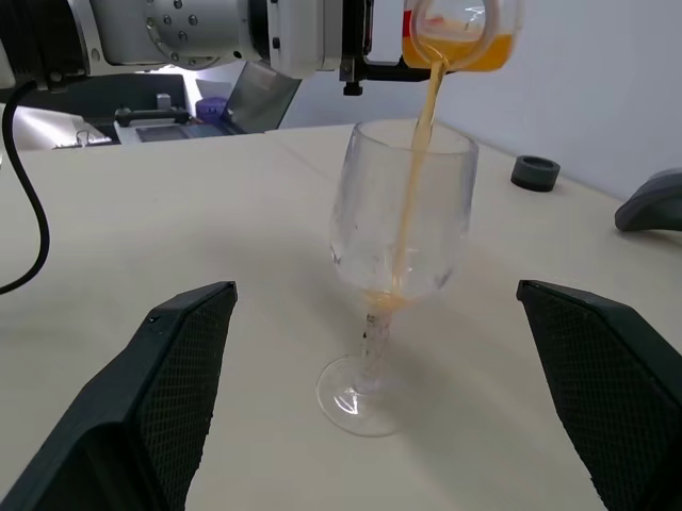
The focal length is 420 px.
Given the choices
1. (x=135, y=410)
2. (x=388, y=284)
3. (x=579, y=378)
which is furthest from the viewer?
(x=388, y=284)

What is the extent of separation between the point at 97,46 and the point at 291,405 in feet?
0.789

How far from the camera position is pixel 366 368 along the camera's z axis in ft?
0.850

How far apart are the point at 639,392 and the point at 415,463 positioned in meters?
0.198

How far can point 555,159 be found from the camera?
2.249ft

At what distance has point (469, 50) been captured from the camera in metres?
0.191

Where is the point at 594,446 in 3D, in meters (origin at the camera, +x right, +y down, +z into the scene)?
(0.046, 0.034, 0.074)

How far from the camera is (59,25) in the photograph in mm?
226

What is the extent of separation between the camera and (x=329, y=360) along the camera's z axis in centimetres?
29.8

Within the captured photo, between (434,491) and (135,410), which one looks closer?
(135,410)

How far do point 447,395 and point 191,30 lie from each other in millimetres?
276

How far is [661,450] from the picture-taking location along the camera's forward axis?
6.1 centimetres

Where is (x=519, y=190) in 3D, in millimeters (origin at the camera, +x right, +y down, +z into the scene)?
(270, -97, 613)

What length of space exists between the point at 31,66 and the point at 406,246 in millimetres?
224

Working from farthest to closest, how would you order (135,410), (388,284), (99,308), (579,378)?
(99,308) → (388,284) → (579,378) → (135,410)

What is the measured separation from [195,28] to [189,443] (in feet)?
0.800

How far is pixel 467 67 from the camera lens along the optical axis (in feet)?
0.649

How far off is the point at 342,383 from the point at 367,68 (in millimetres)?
200

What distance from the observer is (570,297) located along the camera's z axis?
0.084 metres

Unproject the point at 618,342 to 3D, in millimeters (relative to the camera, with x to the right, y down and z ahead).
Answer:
(46, 14, 68)

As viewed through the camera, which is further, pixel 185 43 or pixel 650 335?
pixel 185 43

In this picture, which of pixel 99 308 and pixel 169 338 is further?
pixel 99 308

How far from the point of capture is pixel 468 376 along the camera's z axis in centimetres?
29.3
